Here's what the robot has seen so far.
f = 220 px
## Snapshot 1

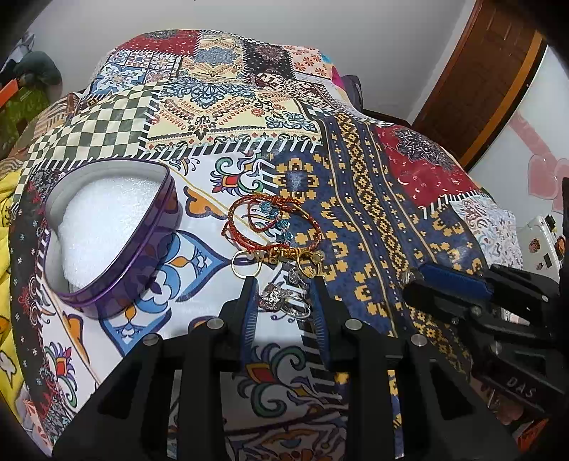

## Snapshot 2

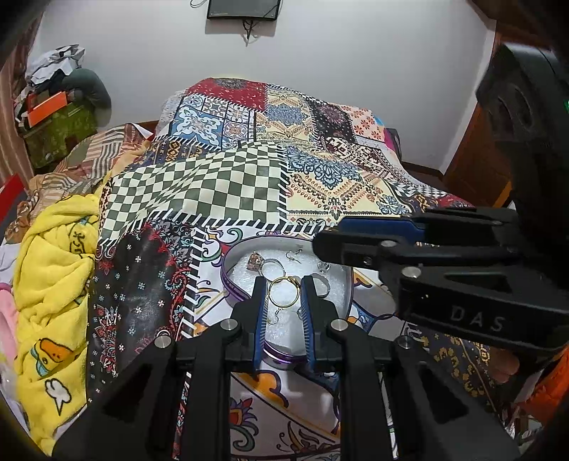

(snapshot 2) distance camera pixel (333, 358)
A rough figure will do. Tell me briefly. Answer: In camera coordinates, pixel (333, 358) has a depth of 7 cm.
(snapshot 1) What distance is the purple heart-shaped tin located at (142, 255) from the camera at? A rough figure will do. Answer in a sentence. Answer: The purple heart-shaped tin located at (142, 255) lies at roughly 9 cm from the camera.
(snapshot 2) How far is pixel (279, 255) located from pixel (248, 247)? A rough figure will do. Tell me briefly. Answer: The distance from pixel (279, 255) to pixel (248, 247) is 3 cm.
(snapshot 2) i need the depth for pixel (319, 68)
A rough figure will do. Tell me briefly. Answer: The z-distance from the camera to pixel (319, 68) is 111 cm.
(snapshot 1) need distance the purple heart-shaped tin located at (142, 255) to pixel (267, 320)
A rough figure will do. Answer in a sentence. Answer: Pixel (267, 320) lies at a distance from the purple heart-shaped tin located at (142, 255) of about 8 cm.
